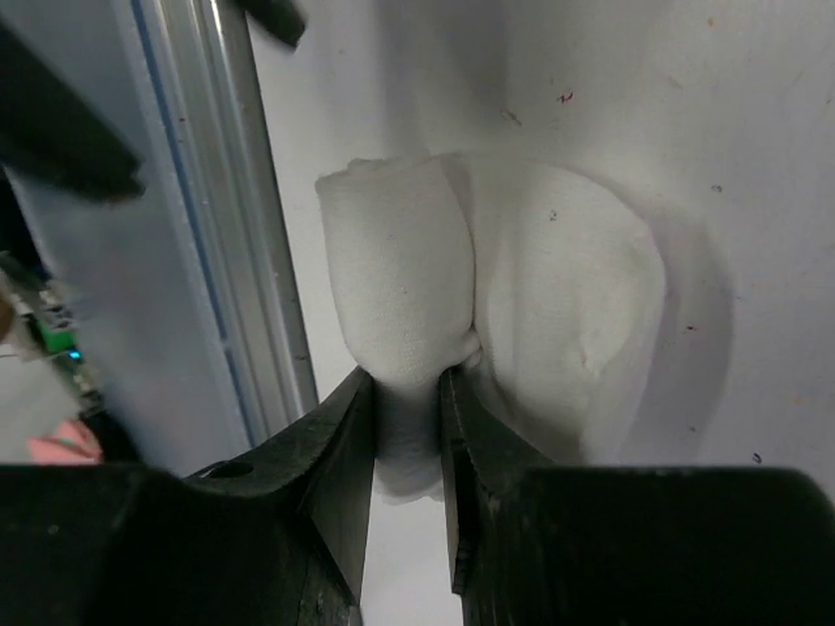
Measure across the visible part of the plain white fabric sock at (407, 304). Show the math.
Real size ~ 9.0 cm
Edges: (384, 162), (438, 484)
Apparent size = sqrt((438 - 384)**2 + (484 - 162)**2) = 326 px
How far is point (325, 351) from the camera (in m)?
0.22
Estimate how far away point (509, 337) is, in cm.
12.5
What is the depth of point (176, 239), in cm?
27.6
